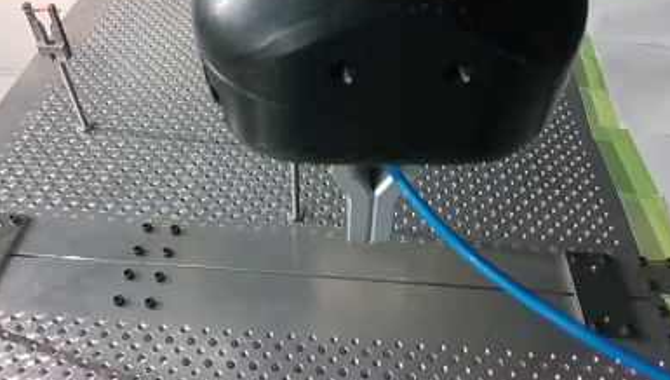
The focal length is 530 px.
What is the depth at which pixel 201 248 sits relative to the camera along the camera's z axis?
1.832 ft

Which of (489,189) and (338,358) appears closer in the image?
(338,358)

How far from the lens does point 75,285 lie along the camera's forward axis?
0.522 metres

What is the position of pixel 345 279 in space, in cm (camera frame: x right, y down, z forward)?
(1.1, 9.2, 54.0)

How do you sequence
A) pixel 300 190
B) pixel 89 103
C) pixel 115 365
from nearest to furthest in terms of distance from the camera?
pixel 115 365 → pixel 300 190 → pixel 89 103

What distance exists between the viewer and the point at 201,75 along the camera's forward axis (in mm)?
764

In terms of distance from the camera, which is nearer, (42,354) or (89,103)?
(42,354)

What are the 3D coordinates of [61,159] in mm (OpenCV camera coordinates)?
(-330, -37, 639)

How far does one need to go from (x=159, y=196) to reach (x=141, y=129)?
0.122 m

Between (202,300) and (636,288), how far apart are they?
438 mm

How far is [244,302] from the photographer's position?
517mm

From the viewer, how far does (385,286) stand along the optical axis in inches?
21.06

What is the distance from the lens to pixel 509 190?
63.1 centimetres

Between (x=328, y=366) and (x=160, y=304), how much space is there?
0.174 m

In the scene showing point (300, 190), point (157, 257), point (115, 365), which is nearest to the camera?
point (115, 365)

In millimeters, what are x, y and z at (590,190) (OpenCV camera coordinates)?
(306, 1, 638)

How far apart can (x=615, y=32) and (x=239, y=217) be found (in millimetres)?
715

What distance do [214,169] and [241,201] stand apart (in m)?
0.062

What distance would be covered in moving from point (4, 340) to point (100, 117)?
0.317m

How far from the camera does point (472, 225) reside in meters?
0.593

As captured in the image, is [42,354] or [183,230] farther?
[183,230]

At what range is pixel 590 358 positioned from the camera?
0.489m

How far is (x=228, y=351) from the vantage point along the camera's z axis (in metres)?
0.480
